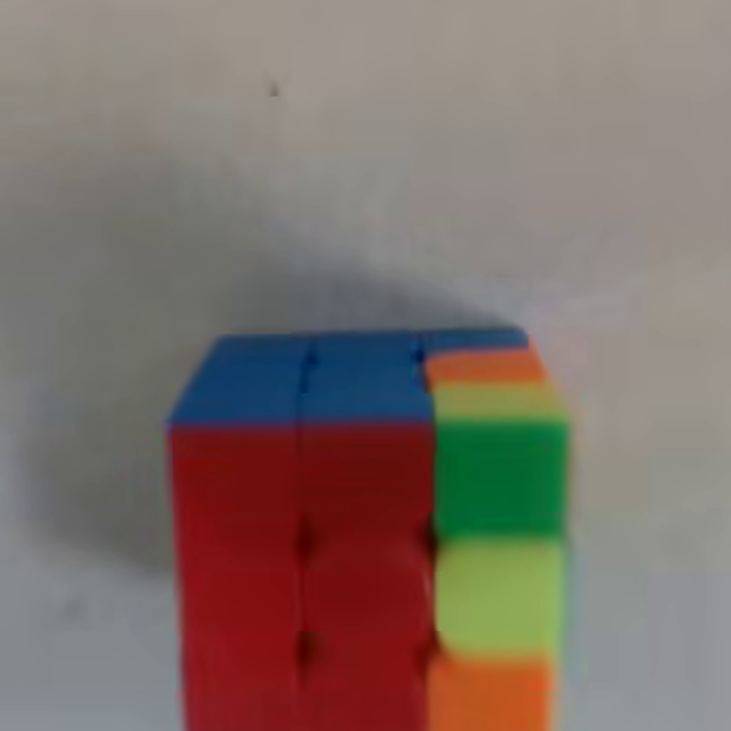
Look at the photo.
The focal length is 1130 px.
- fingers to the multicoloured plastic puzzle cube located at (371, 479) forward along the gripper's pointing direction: 3 centimetres.
